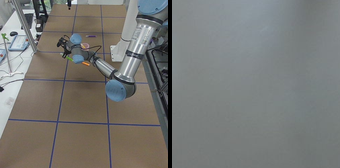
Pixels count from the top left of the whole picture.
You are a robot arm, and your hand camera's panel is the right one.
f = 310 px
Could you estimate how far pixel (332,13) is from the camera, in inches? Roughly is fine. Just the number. 19
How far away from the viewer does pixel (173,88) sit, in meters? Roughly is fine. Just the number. 0.37
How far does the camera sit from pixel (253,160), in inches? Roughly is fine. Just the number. 14
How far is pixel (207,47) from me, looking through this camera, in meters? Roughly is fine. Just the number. 0.41
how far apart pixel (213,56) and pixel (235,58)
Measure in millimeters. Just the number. 29
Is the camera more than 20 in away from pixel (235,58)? no
